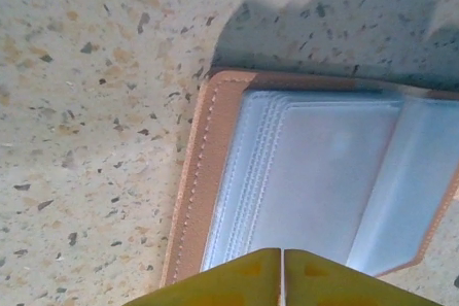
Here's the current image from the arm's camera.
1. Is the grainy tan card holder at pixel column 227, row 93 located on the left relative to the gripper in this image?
yes
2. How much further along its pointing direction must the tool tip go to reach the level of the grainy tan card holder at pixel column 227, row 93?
Around 0.033 meters forward.
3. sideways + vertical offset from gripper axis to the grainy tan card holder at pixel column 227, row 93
Shift 0.015 meters left and 0.030 meters up.
